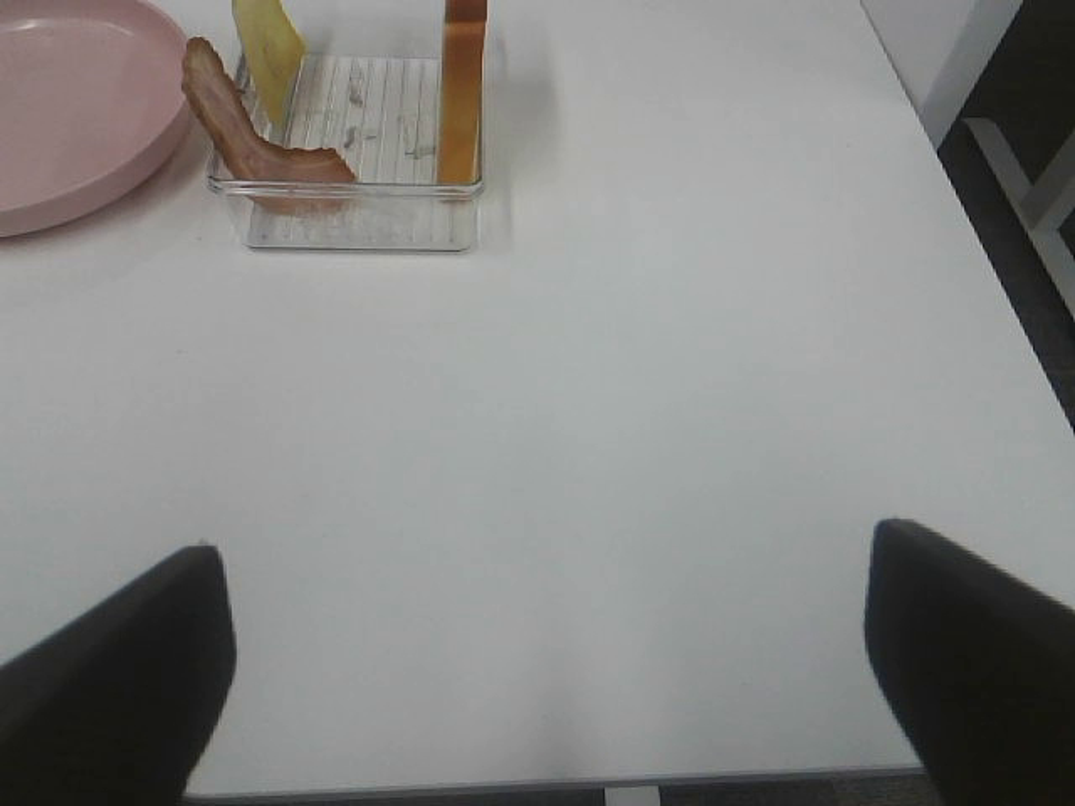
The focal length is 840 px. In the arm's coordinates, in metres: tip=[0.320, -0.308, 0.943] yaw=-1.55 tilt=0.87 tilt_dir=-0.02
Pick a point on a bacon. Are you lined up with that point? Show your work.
Bacon: at (242, 148)
Spot straight below the gripper: (488, 744)
Offset right in the image ≈ -0.130 m
Offset up in the image ≈ 0.273 m
Image right, in the arm's axes = (cos(yaw), sin(yaw)) = (cos(-1.55), sin(-1.55)) = (0.021, -1.000)
Image up, in the arm's axes = (-sin(yaw), cos(yaw)) = (1.000, 0.021)
Move = offset right × image right + offset up × image up = -0.130 × (0.021, -1.000) + 0.273 × (1.000, 0.021) = (0.270, 0.136) m
Goal = tip + move = (0.320, -0.308) + (0.270, 0.136) = (0.590, -0.172) m
Distance to move = √(0.270² + 0.136²) = 0.302 m
Lined up (within 0.02 m)? 0.302 ≥ 0.02, so no
